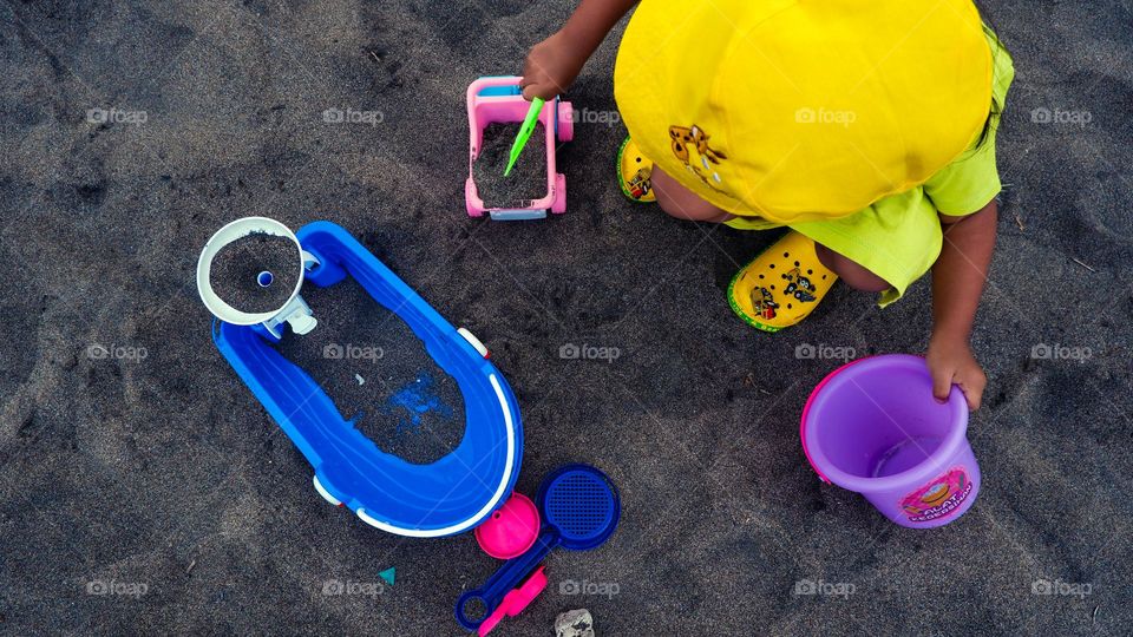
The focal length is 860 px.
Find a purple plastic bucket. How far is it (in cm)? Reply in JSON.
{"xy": [892, 439], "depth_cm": 95.9}
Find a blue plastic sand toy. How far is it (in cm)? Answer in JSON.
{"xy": [345, 444], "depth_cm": 99.0}
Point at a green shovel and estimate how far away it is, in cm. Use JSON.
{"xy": [524, 132], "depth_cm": 85.4}
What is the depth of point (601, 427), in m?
1.013
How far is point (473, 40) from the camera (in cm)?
106.4
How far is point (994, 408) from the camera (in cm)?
100.3
